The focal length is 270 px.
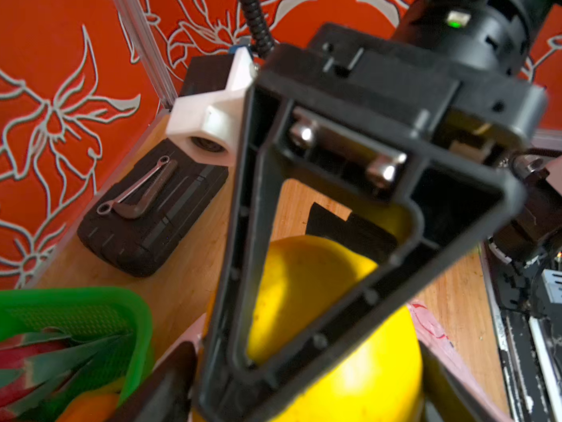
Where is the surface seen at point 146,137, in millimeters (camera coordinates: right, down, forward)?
(-327, -170, 682)

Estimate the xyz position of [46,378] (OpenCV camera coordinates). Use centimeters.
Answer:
(-26.1, 17.4, 32.9)

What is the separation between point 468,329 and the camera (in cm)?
36.3

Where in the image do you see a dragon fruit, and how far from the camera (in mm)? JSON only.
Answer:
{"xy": [6, 369], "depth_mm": 321}

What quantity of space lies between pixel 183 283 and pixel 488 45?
1.487 ft

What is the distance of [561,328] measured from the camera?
0.348 m

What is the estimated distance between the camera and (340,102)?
6.2 centimetres

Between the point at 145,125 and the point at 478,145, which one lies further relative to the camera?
the point at 145,125

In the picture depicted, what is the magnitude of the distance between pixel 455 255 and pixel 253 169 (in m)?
0.051

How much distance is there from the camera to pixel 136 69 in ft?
2.121

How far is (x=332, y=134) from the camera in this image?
0.063 m

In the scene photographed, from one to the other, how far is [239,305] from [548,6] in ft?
0.520

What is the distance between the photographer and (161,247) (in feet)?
1.436

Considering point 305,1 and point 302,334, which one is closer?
point 302,334

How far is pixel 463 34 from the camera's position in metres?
0.091

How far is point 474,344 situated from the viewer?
35.3cm

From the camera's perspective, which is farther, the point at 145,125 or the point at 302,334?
the point at 145,125

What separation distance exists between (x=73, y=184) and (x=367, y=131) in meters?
0.643
